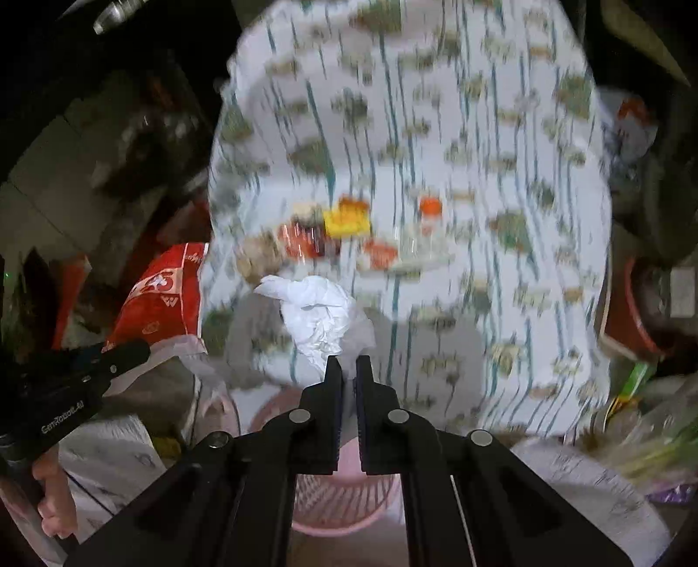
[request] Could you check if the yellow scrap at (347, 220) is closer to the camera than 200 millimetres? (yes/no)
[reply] No.
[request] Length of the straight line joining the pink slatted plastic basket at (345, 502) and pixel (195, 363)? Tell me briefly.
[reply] Going straight from the pink slatted plastic basket at (345, 502) to pixel (195, 363) covers 358 millimetres.
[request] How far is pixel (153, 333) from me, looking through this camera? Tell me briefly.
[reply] From the lens, pixel (153, 333) is about 161 millimetres away.
